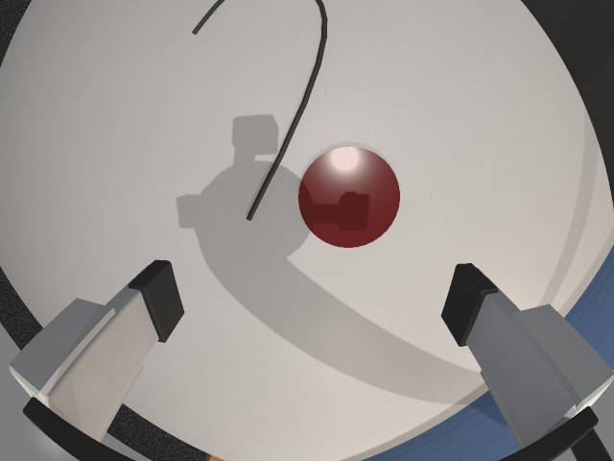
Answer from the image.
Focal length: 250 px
Tell me how far into the scene the coaster at (349, 197) sits, measured from the camera. Round it.

25 cm

Let me know the depth of the point at (32, 193). Round it.

26 cm

Find which of the point at (237, 47) and the point at (82, 199) lies farther from the camera.

The point at (82, 199)

How far into the scene is the point at (562, 165), counting from the camera? Round it.

22 cm

Depth comparison between the point at (335, 105) and the point at (75, 204): which is farther?

The point at (75, 204)

camera to the point at (275, 73) distance pls
Round it.

21 cm

Between the coaster at (349, 197) and the point at (75, 204), what's the distance? Round it.

38 cm

Tell me how far it is between the point at (562, 165) and the point at (32, 193). Round it.

86 cm

